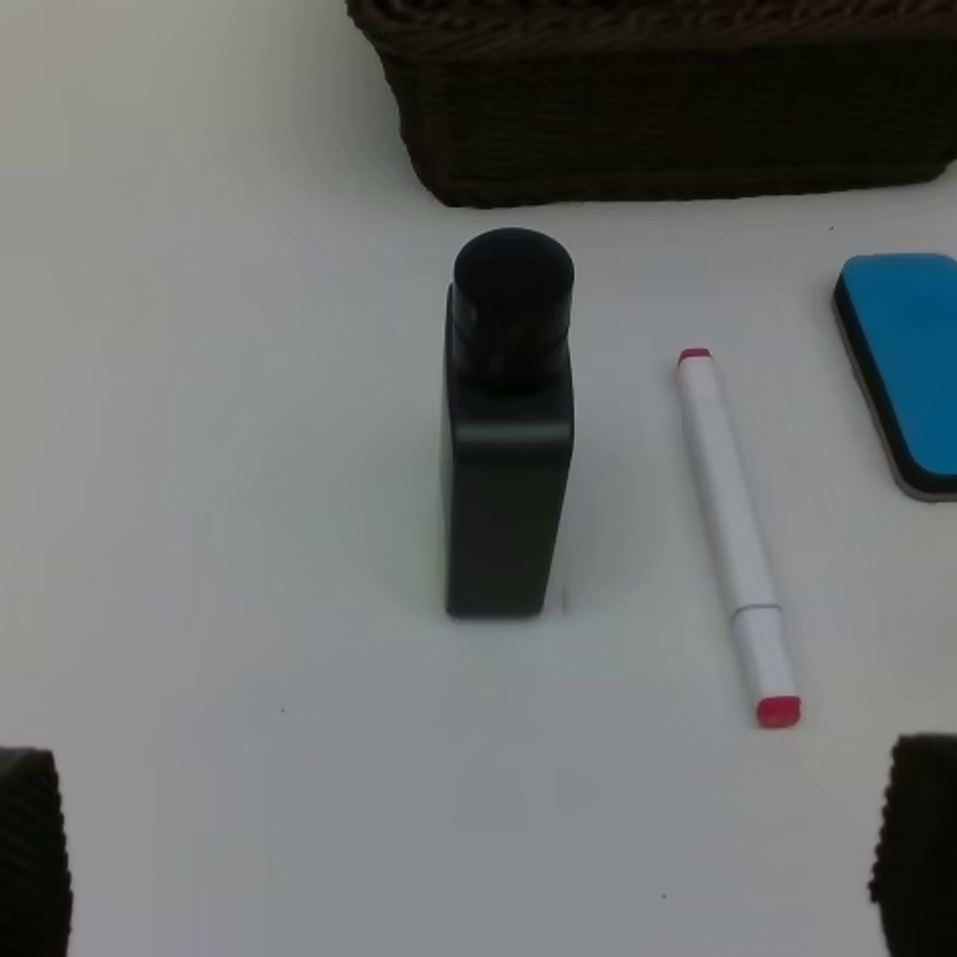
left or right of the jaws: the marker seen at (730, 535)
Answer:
right
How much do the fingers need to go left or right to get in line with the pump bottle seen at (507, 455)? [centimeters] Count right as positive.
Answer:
+1.7
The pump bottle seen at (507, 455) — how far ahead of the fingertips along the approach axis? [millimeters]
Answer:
207
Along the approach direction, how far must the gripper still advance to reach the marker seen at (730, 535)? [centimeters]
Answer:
27.8
